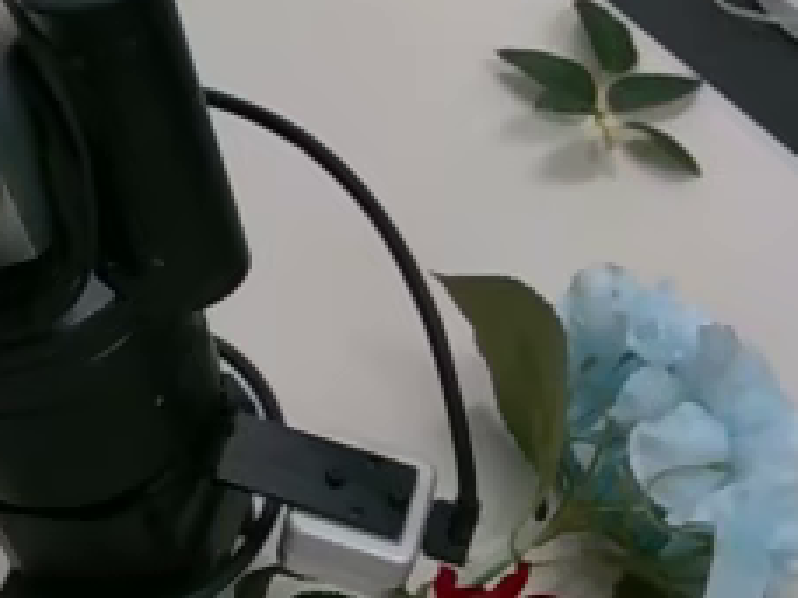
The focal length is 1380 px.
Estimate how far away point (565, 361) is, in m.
0.506
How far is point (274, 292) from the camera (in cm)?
65.2
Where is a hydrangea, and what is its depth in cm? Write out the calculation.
Position in the image: (673, 431)
Endpoints: (602, 525), (754, 351)
Span in the image = √((754 − 602)² + (525 − 351)²) = 231 px
True span ≈ 8.5 cm
Depth = focal length × true span / span in the image = 1380 × 8.5 / 231 = 50.8 cm
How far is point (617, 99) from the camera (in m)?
0.726
